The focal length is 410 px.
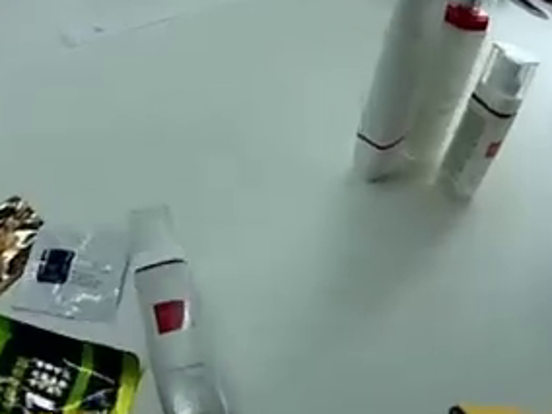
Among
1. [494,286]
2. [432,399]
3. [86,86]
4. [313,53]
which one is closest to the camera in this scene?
[432,399]

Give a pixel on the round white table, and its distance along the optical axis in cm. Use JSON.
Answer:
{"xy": [230, 92], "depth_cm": 35.9}

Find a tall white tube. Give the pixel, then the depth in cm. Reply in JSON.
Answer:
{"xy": [399, 53], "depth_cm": 22.0}

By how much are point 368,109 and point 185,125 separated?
5.71 inches

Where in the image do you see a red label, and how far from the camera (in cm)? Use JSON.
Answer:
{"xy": [170, 313], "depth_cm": 17.8}

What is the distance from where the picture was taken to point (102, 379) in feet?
0.58

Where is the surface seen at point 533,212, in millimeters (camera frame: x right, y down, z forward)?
(216, 3, 297)

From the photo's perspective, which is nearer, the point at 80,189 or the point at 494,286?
the point at 494,286

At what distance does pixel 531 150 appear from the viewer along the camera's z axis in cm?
36.4

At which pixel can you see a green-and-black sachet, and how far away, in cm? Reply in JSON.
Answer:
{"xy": [8, 383], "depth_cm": 16.3}

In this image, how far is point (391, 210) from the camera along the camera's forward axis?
0.28 m

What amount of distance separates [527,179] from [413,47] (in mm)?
200

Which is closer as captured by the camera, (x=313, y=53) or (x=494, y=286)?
(x=494, y=286)

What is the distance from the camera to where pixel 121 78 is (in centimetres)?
36.3

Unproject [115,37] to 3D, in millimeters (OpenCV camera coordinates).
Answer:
(-188, -200, 428)

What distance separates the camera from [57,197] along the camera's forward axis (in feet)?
0.84

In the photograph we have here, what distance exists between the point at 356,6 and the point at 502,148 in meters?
0.35

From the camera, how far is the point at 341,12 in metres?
0.55

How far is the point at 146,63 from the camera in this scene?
38.8 centimetres

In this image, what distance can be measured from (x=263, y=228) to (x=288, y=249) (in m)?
0.02

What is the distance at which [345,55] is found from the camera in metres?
0.44
